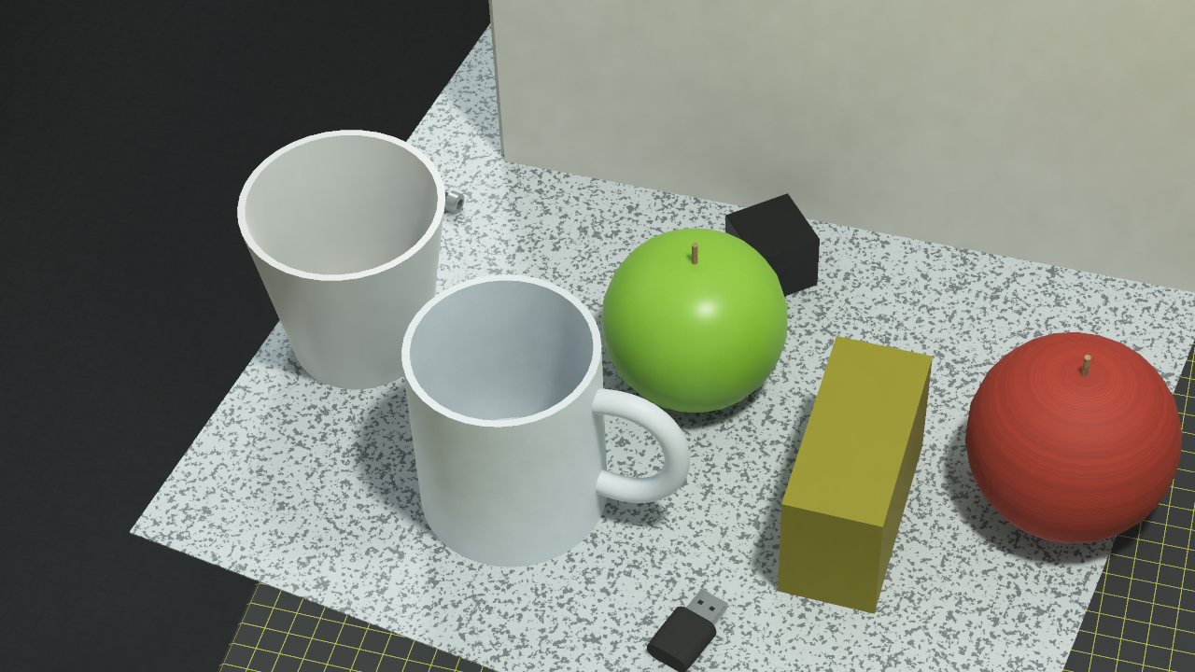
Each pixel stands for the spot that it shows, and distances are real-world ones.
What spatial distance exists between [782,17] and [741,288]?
116mm

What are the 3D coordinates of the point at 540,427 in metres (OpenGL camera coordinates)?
(-0.021, -0.034, -0.920)

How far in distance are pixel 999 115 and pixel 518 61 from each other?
0.208m

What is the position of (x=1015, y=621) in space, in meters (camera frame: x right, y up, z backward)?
(0.160, -0.109, -0.958)

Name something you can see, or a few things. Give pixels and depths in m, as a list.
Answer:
- block [853, 474]: 0.936 m
- mug [528, 461]: 0.932 m

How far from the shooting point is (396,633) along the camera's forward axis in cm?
96.3

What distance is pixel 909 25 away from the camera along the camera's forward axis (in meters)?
0.998

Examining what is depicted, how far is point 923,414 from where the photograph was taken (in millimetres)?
989

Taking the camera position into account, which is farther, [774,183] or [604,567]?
[774,183]

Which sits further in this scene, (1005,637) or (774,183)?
(774,183)

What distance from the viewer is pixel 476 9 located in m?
2.319

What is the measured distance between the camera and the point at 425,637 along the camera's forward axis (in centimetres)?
96.1

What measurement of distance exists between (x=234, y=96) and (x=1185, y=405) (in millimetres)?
1374

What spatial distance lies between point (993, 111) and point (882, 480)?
7.01 inches

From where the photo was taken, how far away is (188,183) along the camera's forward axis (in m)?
2.183

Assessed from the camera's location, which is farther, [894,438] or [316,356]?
[316,356]

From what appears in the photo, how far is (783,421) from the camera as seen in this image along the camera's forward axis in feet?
3.363

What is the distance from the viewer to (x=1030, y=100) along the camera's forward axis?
3.313 ft
